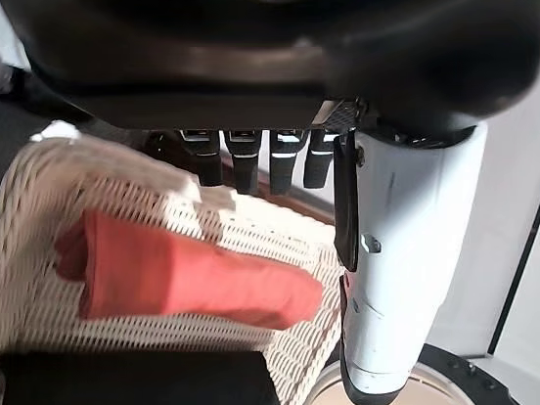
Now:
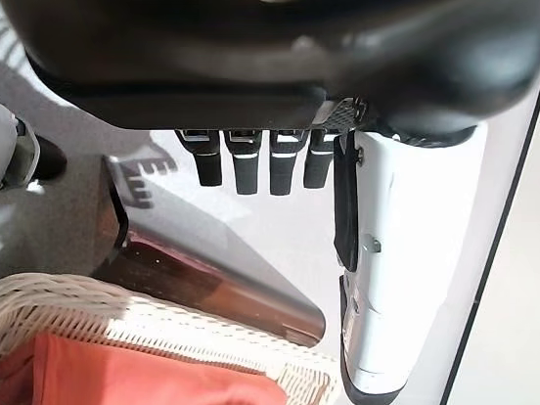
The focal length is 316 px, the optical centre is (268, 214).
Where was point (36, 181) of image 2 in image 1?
[75, 125]
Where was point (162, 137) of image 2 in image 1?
hidden
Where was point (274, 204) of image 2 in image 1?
hidden
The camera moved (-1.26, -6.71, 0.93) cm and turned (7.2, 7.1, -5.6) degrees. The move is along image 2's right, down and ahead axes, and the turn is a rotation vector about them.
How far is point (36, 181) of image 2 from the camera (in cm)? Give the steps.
Same point in image 1: (75, 125)
Lens distortion: small
Corrected for the turn = (75, 125) rotated by (-7.2, -7.1, 5.6) degrees = (33, 140)
Parallax in y = 140 − 181 = -41 px
Pixels from centre = 140 − 214 = -74 px
Depth = (focal length × move down − pixels from centre × move ahead) / parallax = (316 × (-6.71) − (-74) × 0.93) / (-41) = (-2120.36 − (-68.82)) / (-41) = -2051.54 / (-41) = 50.0 cm
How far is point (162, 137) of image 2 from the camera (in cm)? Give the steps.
Same point in image 1: hidden, so can't triangulate
Depth ≈ 59.9 cm
